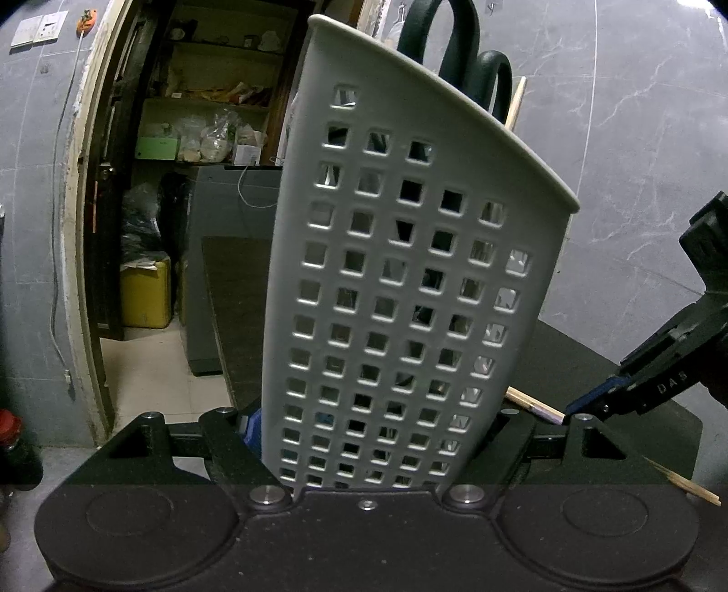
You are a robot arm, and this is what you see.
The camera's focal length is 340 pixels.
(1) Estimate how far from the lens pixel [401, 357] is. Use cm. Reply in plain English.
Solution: The distance from the camera to pixel [401, 357] is 9.0 cm.
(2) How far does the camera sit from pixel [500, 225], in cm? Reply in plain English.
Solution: Pixel [500, 225] lies at roughly 7.5 cm from the camera.
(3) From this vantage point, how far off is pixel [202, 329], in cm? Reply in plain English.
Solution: From the viewpoint of this photo, pixel [202, 329] is 132.1 cm away.
